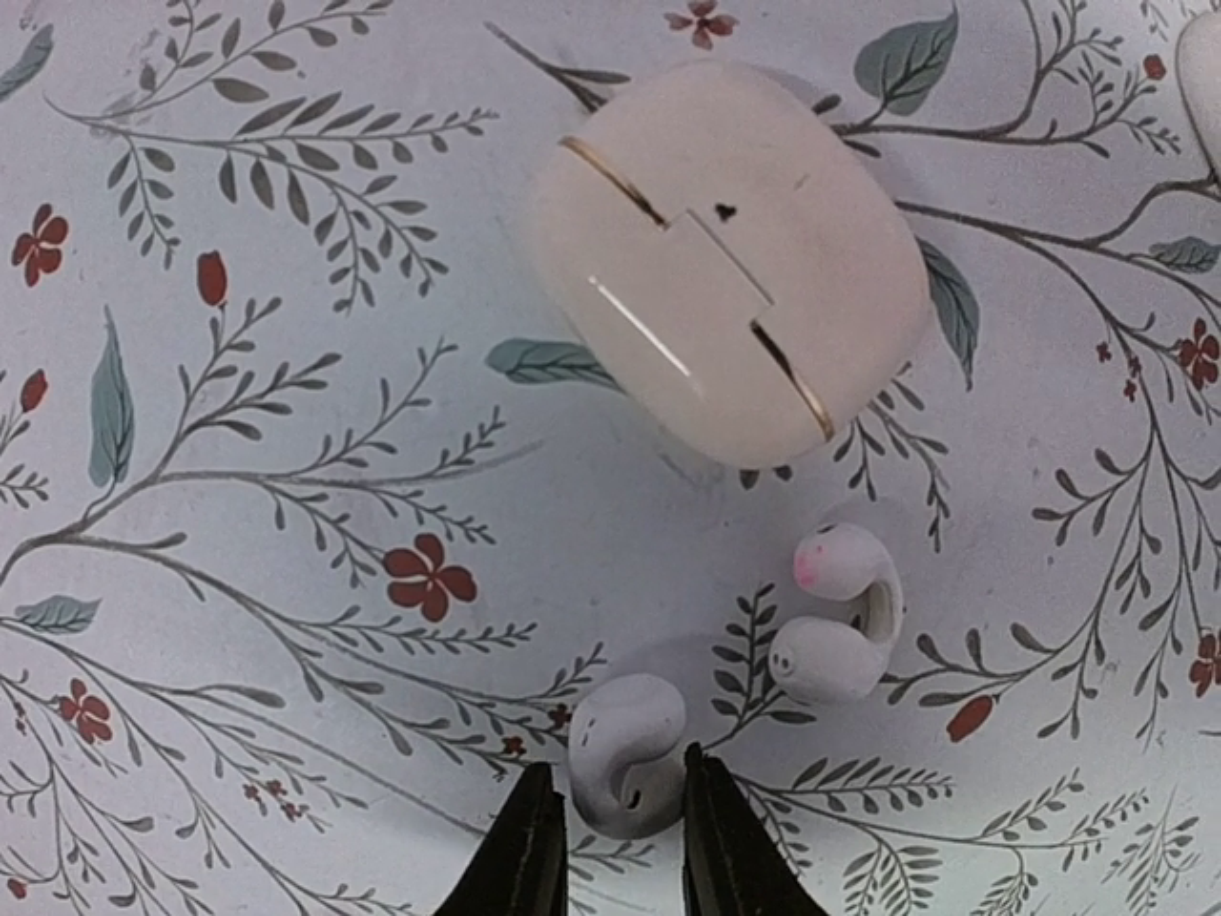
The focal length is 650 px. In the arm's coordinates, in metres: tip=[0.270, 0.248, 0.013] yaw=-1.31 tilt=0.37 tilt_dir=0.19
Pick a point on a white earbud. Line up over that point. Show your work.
White earbud: at (825, 659)
Going straight down, the gripper lands at: (621, 783)
Offset right in the image ≈ 0.030 m
Offset up in the image ≈ 0.021 m
Image right, in the arm's axes = (cos(yaw), sin(yaw)) = (cos(-1.31), sin(-1.31)) = (0.258, -0.966)
Image up, in the arm's axes = (-sin(yaw), cos(yaw)) = (0.966, 0.258)
Move = offset right · image right + offset up · image up = 0.030 · (0.258, -0.966) + 0.021 · (0.966, 0.258) = (0.028, -0.024) m
Target = tip + move = (0.270, 0.248) + (0.028, -0.024) = (0.298, 0.224) m
Distance to move = √(0.028² + (-0.024)²) = 0.037 m
Lined up before moving (within 0.02 m)? 0.037 ≥ 0.02, so no
